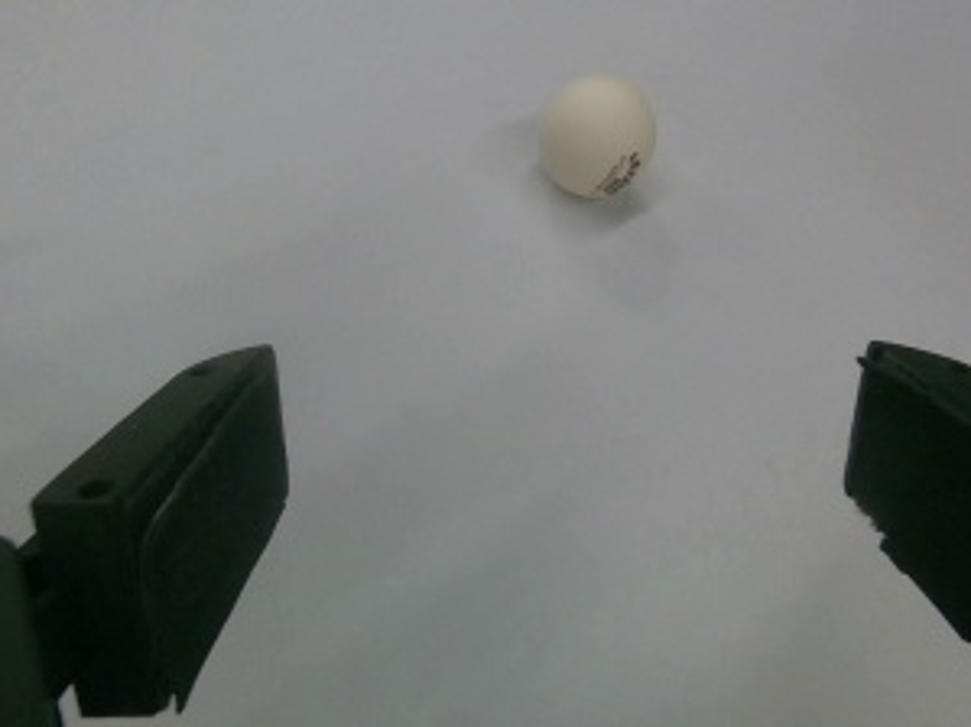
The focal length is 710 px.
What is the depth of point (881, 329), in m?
0.236
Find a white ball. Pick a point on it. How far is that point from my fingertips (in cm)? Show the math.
Where the fingertips would meet: pixel (557, 384), depth ≈ 11.4 cm
White ball: pixel (599, 115), depth ≈ 22.4 cm
Forward = object depth - fingertip depth = 22.4 - 11.4 = 11.0 cm
Right of the fingertips ≈ 2.3 cm
Down from the fingertips ≈ -7.8 cm
Straight-line distance = √(forward² + right² + down²) = √(11.0² + 2.3² + (-7.8)²) = 13.7 cm
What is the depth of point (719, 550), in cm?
18.5
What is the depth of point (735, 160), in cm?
27.6
